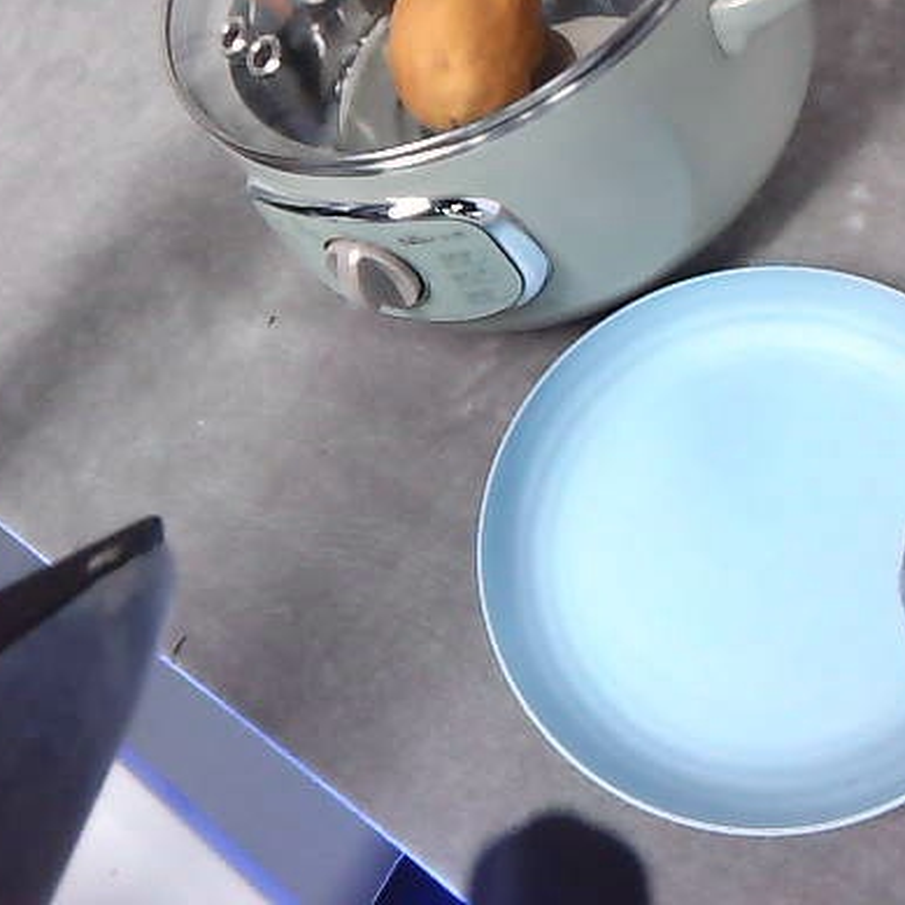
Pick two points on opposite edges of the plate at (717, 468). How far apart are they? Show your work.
Actual size ~ 19.9 cm
Edges: (620, 794), (904, 294)
Apparent size = sqrt((904 - 620)**2 + (794 - 294)**2) = 575 px
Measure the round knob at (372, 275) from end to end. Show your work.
Actual size ~ 4.0 cm
Edges: (326, 260), (421, 292)
Apparent size = sqrt((421 - 326)**2 + (292 - 260)**2) = 100 px
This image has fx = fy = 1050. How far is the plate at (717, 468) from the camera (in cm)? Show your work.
Distance = focal length * actual size / apparent size = 1050 * 19.9 / 575 = 36.3 cm
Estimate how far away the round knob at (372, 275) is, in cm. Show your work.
Distance = focal length * actual size / apparent size = 1050 * 4.0 / 100 = 42.0 cm
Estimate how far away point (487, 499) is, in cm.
40.4
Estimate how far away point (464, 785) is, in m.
0.38
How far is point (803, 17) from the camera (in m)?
0.40
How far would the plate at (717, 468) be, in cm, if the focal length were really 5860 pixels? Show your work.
Distance = focal length * actual size / apparent size = 5860 * 19.9 / 575 = 202.8 cm
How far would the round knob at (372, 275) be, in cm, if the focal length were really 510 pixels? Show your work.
Distance = focal length * actual size / apparent size = 510 * 4.0 / 100 = 20.4 cm
